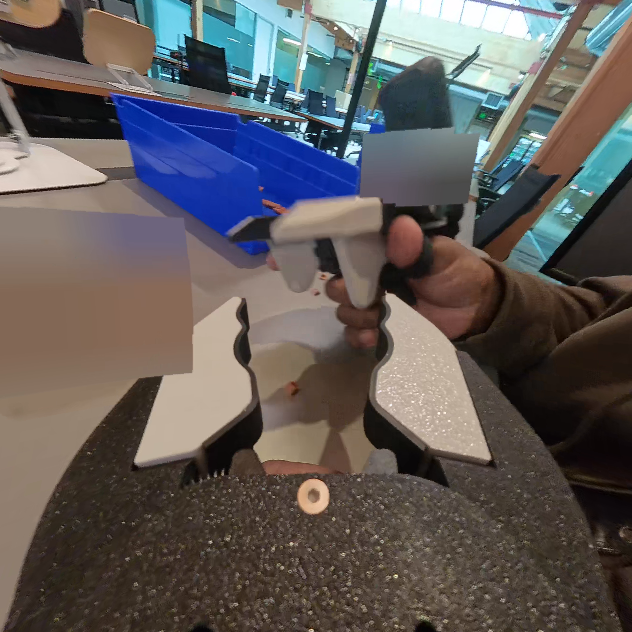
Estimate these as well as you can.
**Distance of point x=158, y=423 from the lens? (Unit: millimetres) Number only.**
67

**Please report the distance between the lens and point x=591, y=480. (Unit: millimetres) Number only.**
180

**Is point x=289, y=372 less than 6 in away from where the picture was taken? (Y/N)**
N

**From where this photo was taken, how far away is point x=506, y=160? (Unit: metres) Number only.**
4.718

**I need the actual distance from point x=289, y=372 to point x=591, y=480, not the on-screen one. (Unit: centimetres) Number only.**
22.1

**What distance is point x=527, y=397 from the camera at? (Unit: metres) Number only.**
0.254

